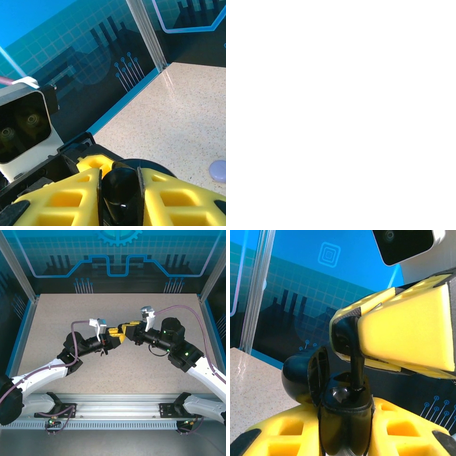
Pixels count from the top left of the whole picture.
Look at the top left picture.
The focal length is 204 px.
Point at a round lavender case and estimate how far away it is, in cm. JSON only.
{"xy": [222, 171], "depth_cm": 42.3}
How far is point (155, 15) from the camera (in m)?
0.796
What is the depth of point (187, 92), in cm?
69.6
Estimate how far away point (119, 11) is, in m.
0.790
